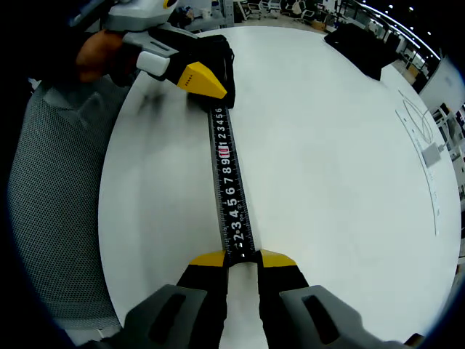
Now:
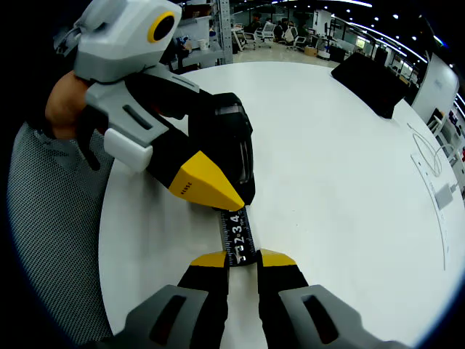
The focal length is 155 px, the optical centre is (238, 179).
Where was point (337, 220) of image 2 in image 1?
[309, 128]
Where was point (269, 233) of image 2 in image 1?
[250, 129]
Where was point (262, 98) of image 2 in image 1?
[254, 51]
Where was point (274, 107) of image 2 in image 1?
[263, 56]
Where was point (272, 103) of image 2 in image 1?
[262, 54]
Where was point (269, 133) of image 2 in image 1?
[256, 71]
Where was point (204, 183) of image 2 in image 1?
[201, 77]
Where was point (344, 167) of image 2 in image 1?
[319, 97]
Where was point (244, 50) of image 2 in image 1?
[248, 19]
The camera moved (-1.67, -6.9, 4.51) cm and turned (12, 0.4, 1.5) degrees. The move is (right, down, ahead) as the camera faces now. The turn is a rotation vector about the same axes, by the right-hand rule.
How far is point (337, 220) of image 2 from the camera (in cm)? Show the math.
In image 1: (309, 128)
Lens distortion: too large to triangulate
Depth by eye ≈ 12.9 cm
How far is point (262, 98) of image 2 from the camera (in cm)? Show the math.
In image 1: (254, 51)
Lens distortion: too large to triangulate
Depth by eye ≈ 24.5 cm
